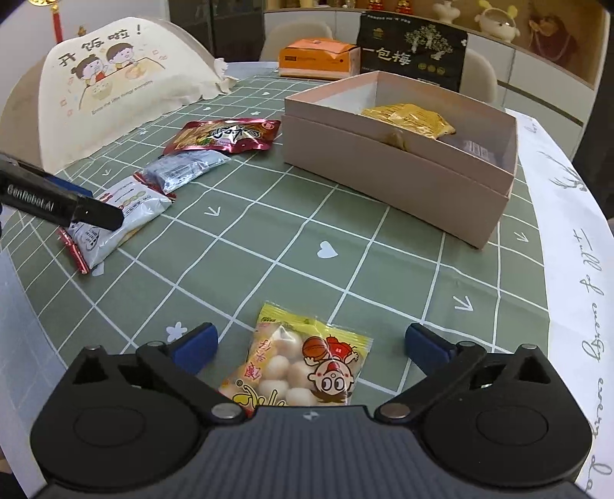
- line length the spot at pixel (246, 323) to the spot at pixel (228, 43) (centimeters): 182.1
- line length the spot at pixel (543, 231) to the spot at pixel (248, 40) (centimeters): 170.7
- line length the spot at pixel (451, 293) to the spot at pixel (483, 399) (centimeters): 12.2
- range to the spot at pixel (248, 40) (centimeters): 126.0
